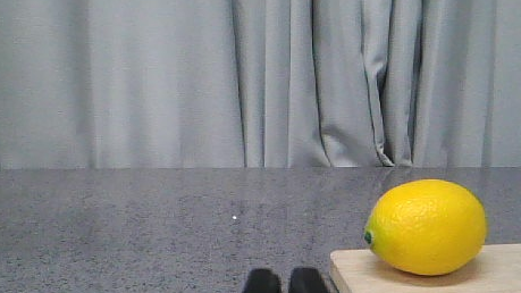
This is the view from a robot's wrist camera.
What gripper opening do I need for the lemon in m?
0.078 metres

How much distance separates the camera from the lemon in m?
0.363 metres

